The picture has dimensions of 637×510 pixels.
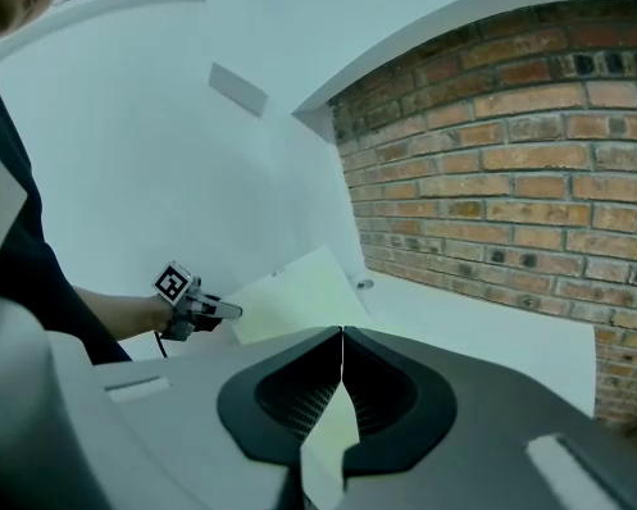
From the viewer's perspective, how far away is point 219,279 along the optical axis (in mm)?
708

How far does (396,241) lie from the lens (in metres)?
0.619

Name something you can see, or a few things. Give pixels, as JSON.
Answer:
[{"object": "lid", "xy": [300, 294]}]

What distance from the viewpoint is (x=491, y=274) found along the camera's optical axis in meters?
0.386

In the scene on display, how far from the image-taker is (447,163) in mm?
369

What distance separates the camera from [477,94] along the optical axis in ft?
0.772

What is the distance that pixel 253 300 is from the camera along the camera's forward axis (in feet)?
1.495

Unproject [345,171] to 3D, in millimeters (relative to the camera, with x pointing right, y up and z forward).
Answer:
(97, 316, 674)

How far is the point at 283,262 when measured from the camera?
81.0 centimetres

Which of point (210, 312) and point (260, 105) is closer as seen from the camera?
point (210, 312)

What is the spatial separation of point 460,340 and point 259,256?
71.5cm

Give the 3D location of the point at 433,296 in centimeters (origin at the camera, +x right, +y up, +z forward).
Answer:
(35.6, -13.8, 53.6)

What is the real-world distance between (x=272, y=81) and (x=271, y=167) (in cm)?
31.1

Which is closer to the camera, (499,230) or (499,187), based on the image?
(499,187)

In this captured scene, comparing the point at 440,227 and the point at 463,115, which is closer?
the point at 463,115

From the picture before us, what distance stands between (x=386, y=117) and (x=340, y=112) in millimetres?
200

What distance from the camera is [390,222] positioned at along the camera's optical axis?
0.606m

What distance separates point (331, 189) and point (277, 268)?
0.389 meters
